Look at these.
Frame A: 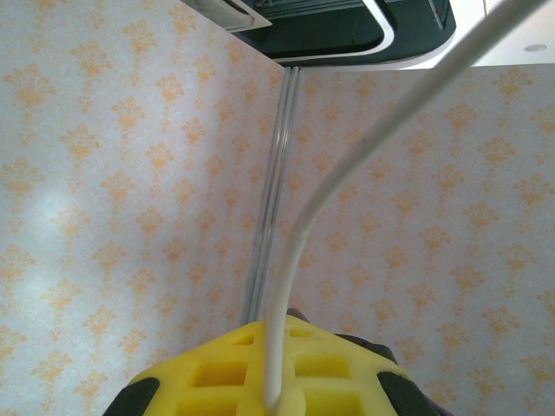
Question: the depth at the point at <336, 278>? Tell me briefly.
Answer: About 32.3 inches.

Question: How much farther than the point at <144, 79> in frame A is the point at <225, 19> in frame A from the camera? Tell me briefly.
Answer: Estimated 101.2 inches.

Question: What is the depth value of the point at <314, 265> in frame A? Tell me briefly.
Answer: The depth is 33.5 inches.

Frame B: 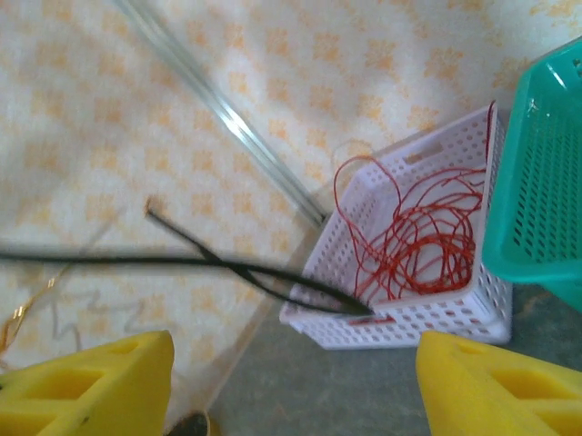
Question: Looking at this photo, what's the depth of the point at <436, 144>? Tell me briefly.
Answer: Roughly 21.8 inches.

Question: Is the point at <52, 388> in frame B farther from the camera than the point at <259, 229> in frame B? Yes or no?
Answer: no

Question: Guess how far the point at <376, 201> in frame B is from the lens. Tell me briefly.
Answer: I'd estimate 25.6 inches.

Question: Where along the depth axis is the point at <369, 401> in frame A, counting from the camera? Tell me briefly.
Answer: I'd estimate 2.2 inches.

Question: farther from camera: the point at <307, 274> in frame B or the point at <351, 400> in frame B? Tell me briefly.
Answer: The point at <307, 274> in frame B is farther.

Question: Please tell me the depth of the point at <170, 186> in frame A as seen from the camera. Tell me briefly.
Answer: About 26.3 inches from the camera.

